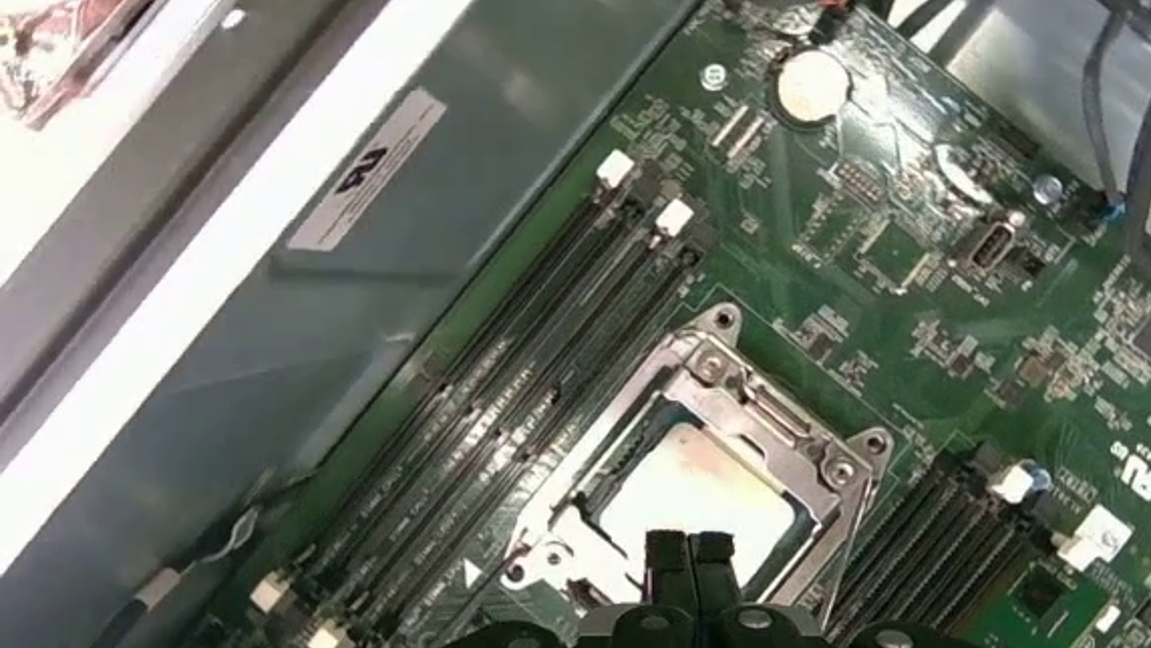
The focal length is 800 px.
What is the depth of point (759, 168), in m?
0.23
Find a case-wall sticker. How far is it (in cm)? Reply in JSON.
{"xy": [383, 168], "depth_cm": 12.4}
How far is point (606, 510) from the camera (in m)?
0.22
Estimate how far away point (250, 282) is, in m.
0.09
